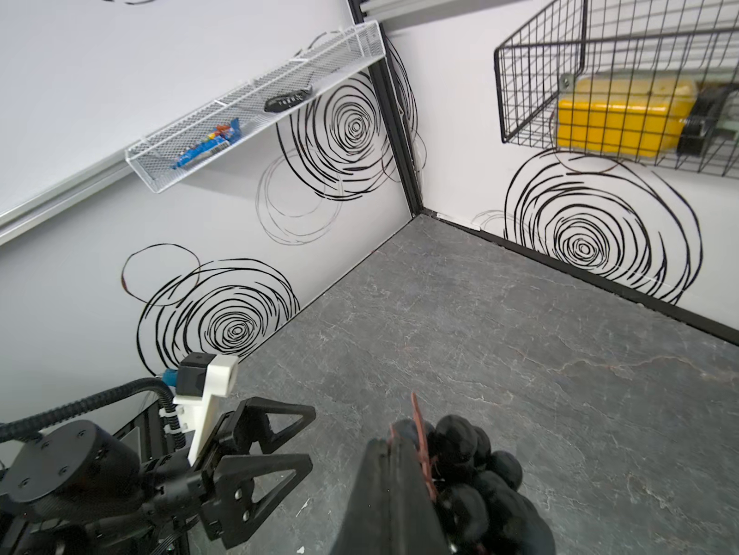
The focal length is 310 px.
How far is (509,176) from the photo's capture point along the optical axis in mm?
593

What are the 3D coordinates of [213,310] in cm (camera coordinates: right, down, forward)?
(-33.0, 6.4, 68.1)

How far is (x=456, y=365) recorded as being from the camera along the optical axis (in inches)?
19.54

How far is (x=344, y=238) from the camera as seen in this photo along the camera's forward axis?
789 mm

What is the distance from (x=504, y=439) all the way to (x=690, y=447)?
19.8 centimetres

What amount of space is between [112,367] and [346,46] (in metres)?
0.711

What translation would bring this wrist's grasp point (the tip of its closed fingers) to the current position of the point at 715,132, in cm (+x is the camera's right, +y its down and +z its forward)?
(22.7, -14.1, 9.9)

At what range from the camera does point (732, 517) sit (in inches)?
11.18

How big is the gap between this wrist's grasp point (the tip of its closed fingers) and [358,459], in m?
0.410

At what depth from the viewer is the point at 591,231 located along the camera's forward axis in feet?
1.671

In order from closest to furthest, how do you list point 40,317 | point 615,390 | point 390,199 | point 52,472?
point 52,472 → point 615,390 → point 40,317 → point 390,199

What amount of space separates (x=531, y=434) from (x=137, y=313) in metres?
0.691

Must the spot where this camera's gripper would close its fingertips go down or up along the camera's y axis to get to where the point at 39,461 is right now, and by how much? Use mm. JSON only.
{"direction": "down", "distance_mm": 80}

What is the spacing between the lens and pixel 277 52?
55.8cm

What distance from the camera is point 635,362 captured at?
1.317 feet

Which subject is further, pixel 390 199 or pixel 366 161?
pixel 390 199

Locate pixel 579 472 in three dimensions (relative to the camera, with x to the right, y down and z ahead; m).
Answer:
(0.248, 0.213, 0.349)

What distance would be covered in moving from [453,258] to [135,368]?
67.5 cm

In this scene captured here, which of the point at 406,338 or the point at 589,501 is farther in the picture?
the point at 406,338

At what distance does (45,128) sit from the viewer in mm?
450

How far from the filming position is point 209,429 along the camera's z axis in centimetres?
31.2

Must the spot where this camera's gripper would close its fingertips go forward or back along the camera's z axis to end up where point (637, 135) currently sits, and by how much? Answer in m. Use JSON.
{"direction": "forward", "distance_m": 0.129}

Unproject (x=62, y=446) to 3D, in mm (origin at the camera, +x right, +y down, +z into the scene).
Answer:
(-240, 123, 257)

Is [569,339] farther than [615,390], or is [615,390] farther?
[569,339]

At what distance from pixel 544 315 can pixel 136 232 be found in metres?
0.705

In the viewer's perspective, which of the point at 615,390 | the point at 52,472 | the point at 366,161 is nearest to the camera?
the point at 52,472

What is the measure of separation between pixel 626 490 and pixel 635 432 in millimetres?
65
